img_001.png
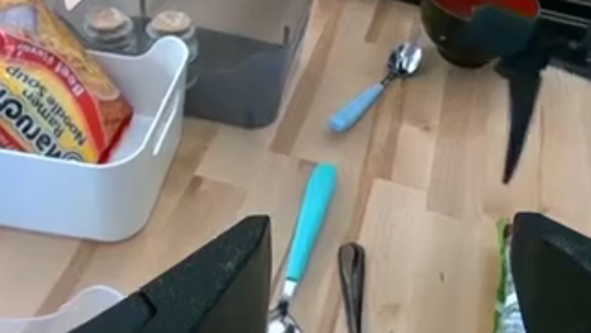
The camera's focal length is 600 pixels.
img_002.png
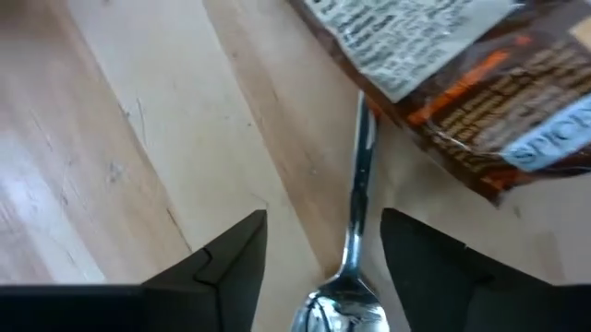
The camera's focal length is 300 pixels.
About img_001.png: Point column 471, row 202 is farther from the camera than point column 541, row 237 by 36.9 centimetres.
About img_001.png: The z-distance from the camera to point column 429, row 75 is 57.5 centimetres.
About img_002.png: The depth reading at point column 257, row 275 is 8.9 centimetres.
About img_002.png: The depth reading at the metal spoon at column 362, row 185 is 11.5 centimetres.
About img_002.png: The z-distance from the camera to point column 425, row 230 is 8.6 centimetres.
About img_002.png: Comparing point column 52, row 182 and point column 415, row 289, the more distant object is point column 52, row 182.
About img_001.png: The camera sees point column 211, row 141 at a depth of 48.6 centimetres.
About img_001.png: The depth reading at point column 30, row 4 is 40.3 centimetres.
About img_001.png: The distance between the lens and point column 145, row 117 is 47.8 centimetres.
